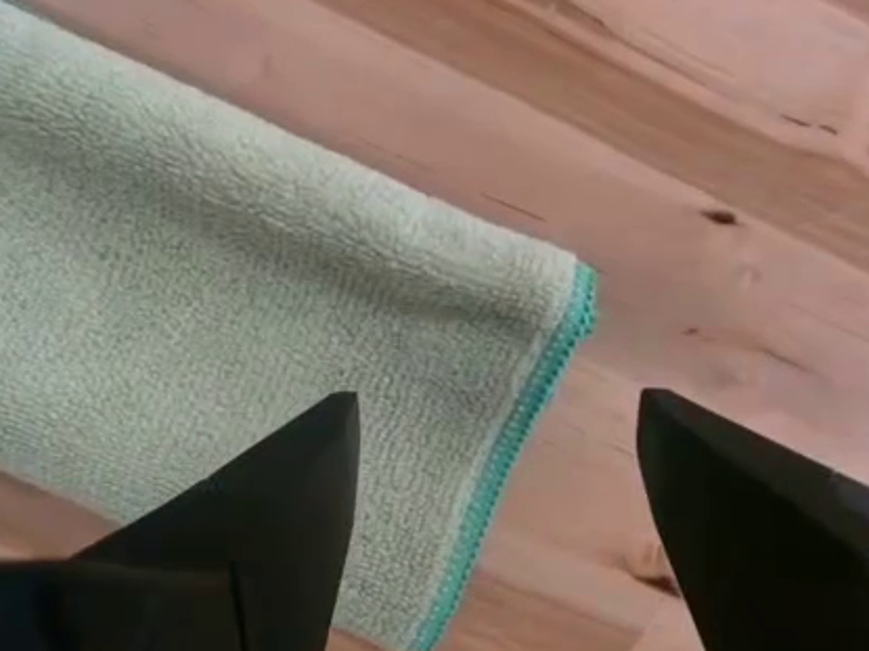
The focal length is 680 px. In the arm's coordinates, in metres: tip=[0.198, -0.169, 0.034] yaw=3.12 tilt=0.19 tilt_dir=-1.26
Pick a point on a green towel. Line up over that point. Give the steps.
Green towel: pixel (86, 271)
Spot straight below the gripper: (499, 349)
Offset right in the image ≈ -0.094 m
Offset up in the image ≈ 0.018 m
Image right, in the arm's axes = (cos(yaw), sin(yaw)) = (cos(3.12), sin(3.12)) = (-1.000, 0.022)
Image up, in the arm's axes = (-sin(yaw), cos(yaw)) = (-0.022, -1.000)
Move = offset right · image right + offset up · image up = -0.094 · (-1.000, 0.022) + 0.018 · (-0.022, -1.000) = (0.094, -0.020) m
Goal = tip + move = (0.198, -0.169) + (0.094, -0.020) = (0.292, -0.189) m
Distance to move = √(0.094² + (-0.020)²) = 0.096 m
Already lined up (within 0.02 m)? 0.096 ≥ 0.02, so no
